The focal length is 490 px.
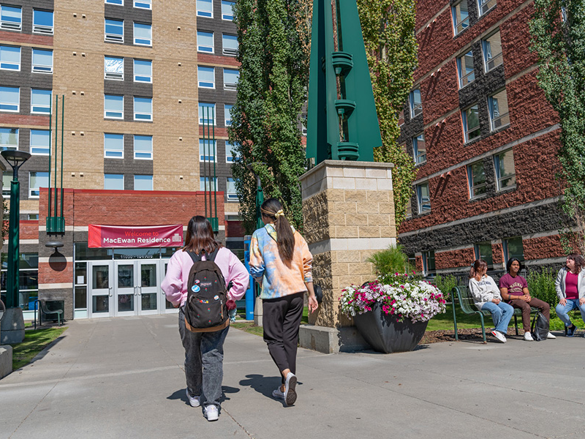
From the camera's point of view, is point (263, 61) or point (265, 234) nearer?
point (265, 234)

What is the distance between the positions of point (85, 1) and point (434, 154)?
23.8 metres

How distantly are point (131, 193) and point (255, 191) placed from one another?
8.64 m

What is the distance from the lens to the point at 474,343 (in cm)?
818

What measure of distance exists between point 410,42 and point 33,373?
1352 centimetres

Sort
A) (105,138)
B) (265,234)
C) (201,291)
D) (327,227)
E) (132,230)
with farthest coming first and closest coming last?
(105,138)
(132,230)
(327,227)
(265,234)
(201,291)

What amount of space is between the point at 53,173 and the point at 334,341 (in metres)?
27.5

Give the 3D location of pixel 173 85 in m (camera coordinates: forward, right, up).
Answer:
(32.68, -7.72, 8.75)

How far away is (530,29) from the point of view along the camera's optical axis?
48.7ft

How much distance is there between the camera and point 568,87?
13608 mm

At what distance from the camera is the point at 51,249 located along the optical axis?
82.0 feet

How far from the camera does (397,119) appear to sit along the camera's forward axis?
15384mm

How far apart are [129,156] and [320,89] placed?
24.8 m

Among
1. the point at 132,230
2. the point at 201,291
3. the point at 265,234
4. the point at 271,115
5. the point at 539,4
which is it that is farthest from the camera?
the point at 132,230

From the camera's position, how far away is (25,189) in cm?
3034

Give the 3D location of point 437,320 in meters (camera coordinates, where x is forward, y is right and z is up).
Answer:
(13.96, 4.17, -2.89)

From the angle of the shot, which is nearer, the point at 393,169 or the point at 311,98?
the point at 311,98

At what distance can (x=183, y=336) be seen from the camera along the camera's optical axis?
4.58 meters

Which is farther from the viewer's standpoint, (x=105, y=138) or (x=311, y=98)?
(x=105, y=138)

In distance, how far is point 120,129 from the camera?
31.4 metres

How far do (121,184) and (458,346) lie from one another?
27.3 metres

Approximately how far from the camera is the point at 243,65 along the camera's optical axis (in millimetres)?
19405

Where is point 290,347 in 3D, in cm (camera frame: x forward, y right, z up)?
(474, -1, -123)
